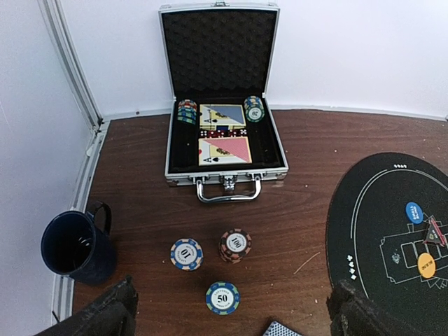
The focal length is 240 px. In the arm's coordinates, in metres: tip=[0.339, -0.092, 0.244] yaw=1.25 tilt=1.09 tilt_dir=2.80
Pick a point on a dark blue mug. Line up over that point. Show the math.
Dark blue mug: at (76, 246)
Going straight down, the gripper lands at: (224, 320)
Offset right in the image: about -0.236 m
Offset up in the image: about 0.080 m
Image right, in the arm's axes = (cos(yaw), sin(yaw)) = (cos(1.25), sin(1.25)) = (0.315, 0.949)
Image up, in the arm's axes = (-sin(yaw), cos(yaw)) = (-0.949, 0.315)
Move = offset right * image right + offset up * image up = -0.236 * (0.315, 0.949) + 0.080 * (-0.949, 0.315) = (-0.150, -0.199) m
Target = tip + move = (0.339, -0.092) + (-0.150, -0.199) = (0.189, -0.291) m
Length of the move = sqrt((-0.150)^2 + (-0.199)^2) = 0.249 m
Already lined up (within 0.02 m)? 0.249 >= 0.02, so no
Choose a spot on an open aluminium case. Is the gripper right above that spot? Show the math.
Open aluminium case: at (224, 150)
Going straight down, the gripper lands at: (224, 320)
Offset right in the image: about -0.008 m
Offset up in the image: about 0.274 m
Image right, in the arm's axes = (cos(yaw), sin(yaw)) = (cos(1.25), sin(1.25)) = (0.315, 0.949)
Image up, in the arm's axes = (-sin(yaw), cos(yaw)) = (-0.949, 0.315)
Move = offset right * image right + offset up * image up = -0.008 * (0.315, 0.949) + 0.274 * (-0.949, 0.315) = (-0.263, 0.079) m
Target = tip + move = (0.339, -0.092) + (-0.263, 0.079) = (0.076, -0.013) m
Length of the move = sqrt((-0.263)^2 + 0.079^2) = 0.275 m
Lined up (within 0.02 m)? 0.275 >= 0.02, so no
